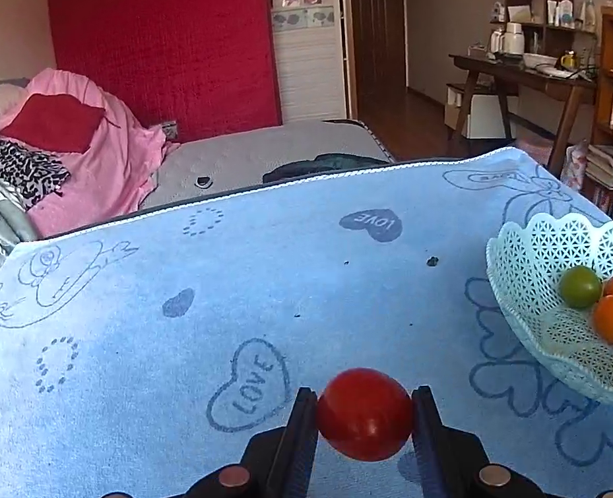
**which is nearer, point (330, 49) or point (542, 39)**
point (542, 39)

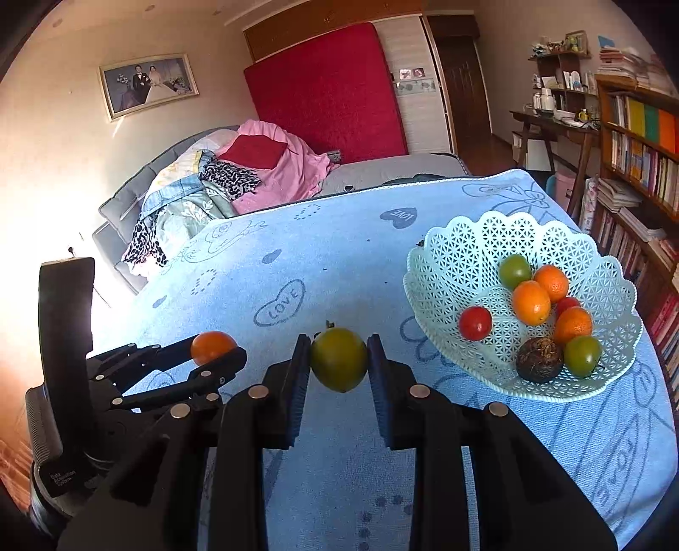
**which is nearer, point (443, 119) or point (459, 97)**
point (443, 119)

